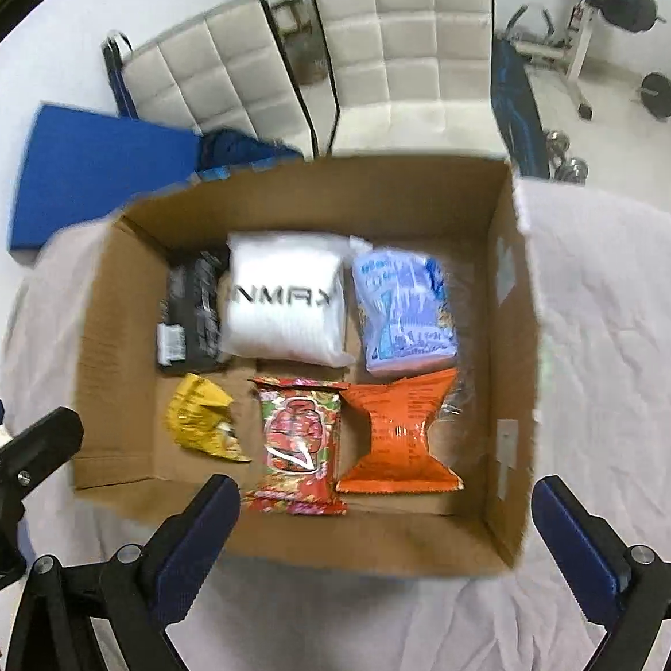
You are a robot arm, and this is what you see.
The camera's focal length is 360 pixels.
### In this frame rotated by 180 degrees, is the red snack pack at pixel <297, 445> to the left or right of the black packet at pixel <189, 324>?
left

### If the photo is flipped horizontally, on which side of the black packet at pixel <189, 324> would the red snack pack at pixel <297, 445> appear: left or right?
left

